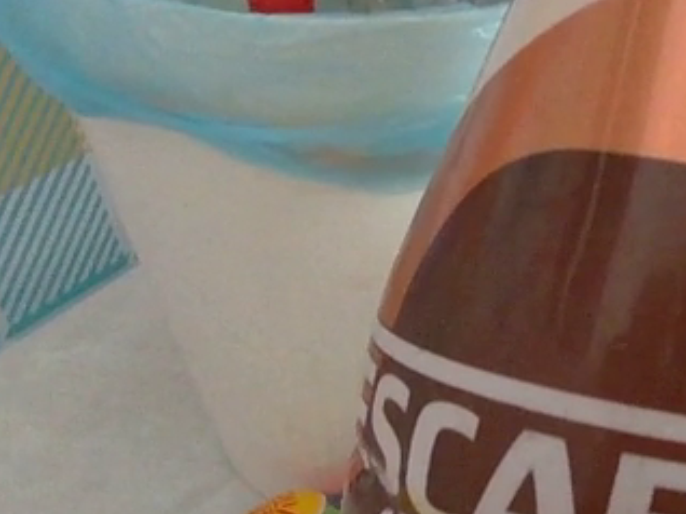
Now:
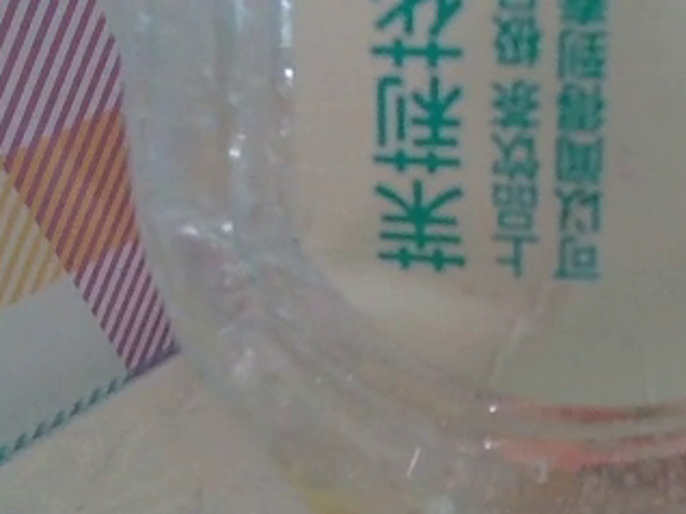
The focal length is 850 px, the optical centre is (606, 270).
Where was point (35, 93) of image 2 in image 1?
out of view
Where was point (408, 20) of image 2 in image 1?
out of view
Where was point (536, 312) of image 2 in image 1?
out of view
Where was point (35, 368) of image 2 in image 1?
out of view
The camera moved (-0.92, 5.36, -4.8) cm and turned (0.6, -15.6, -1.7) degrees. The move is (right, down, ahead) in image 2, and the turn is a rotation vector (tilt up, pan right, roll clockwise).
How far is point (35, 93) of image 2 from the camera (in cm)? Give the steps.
Match in image 1: out of view, so can't triangulate
Depth ≈ 48.6 cm
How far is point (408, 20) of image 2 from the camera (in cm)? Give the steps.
Match in image 1: out of view, so can't triangulate
Depth ≈ 6.3 cm
